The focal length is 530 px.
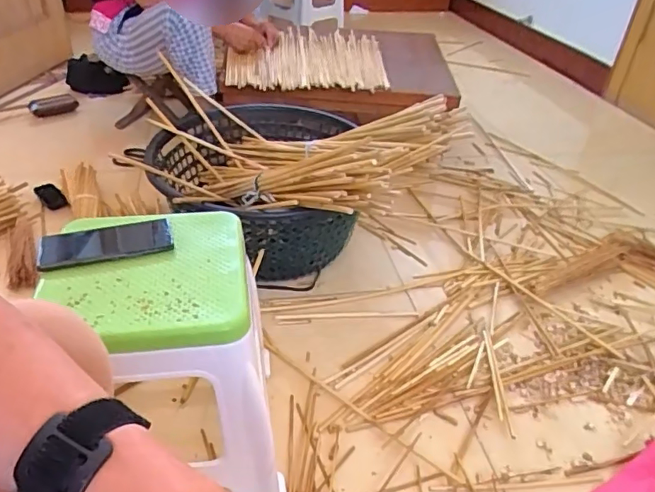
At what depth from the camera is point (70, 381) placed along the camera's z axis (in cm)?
26.6

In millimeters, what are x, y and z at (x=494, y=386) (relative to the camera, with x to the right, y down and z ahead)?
(293, 248, 945)

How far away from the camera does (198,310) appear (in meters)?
0.58

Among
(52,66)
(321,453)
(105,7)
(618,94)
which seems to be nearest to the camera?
(321,453)

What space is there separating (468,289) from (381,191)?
1.348 feet

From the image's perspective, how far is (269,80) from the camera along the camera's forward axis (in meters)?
1.62

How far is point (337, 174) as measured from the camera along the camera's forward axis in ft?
2.94

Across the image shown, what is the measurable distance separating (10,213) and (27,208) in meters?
0.07

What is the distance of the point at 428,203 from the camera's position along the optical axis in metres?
1.50

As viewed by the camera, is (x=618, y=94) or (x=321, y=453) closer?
(x=321, y=453)

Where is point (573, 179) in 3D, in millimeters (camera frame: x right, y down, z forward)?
(746, -201, 1641)

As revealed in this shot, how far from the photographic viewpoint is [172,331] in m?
0.55

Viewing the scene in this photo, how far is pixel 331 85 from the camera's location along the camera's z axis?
1.55 metres

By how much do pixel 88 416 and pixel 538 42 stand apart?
2841 millimetres

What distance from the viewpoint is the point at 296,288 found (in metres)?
1.14

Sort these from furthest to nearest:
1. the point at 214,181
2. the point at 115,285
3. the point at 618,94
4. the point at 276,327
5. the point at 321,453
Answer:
the point at 618,94 > the point at 214,181 > the point at 276,327 > the point at 321,453 > the point at 115,285

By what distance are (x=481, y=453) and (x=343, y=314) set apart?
38.2 centimetres

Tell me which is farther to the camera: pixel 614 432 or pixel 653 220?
pixel 653 220

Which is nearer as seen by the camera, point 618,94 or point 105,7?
point 105,7

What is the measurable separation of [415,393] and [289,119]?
82.4cm

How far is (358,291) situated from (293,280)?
0.475 ft

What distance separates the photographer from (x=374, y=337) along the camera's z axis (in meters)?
1.04

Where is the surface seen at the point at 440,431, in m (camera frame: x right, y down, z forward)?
(0.182, 0.299, 0.861)
